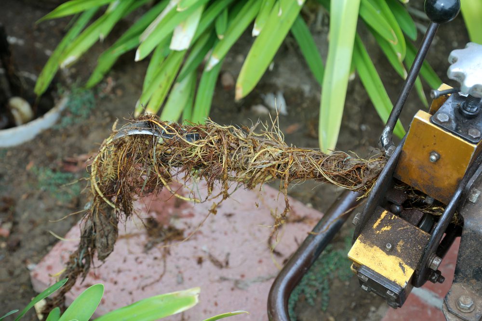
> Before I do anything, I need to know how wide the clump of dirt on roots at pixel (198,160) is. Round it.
Approx. 10 centimetres
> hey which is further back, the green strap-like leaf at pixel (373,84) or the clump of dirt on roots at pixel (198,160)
The green strap-like leaf
